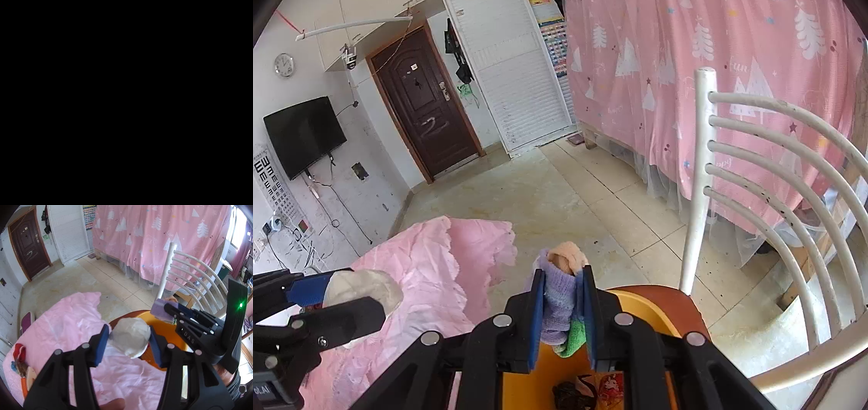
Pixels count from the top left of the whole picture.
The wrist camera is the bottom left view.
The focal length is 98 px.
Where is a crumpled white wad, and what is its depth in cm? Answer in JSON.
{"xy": [132, 336], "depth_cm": 9.5}
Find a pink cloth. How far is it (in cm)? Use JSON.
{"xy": [66, 321], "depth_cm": 19.8}
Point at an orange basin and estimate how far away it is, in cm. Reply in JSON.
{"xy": [167, 329], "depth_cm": 36.5}
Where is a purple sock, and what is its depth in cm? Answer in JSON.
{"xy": [159, 310], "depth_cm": 18.9}
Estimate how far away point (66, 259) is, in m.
1.796
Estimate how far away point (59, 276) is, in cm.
159.0
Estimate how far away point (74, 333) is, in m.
0.186
